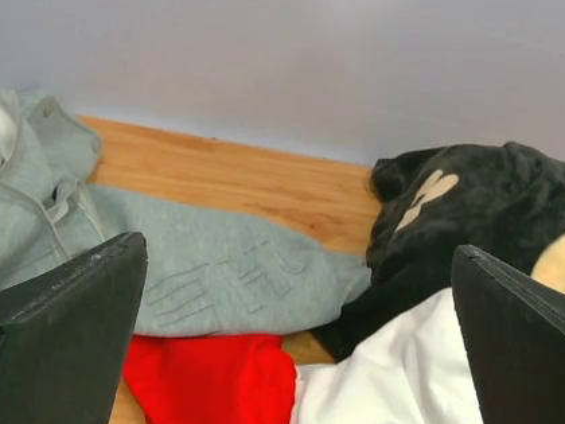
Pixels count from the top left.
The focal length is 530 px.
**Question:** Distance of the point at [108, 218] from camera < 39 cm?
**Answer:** No.

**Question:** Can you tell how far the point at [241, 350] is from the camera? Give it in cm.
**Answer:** It's roughly 44.2 cm from the lens.

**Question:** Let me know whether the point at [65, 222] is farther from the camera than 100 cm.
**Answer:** No.

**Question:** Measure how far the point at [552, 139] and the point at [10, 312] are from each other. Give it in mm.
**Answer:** Roughly 894 mm in a straight line.

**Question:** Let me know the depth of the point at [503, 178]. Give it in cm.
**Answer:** It's 51.1 cm away.

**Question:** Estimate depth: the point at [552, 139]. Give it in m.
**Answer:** Depth: 0.829 m.

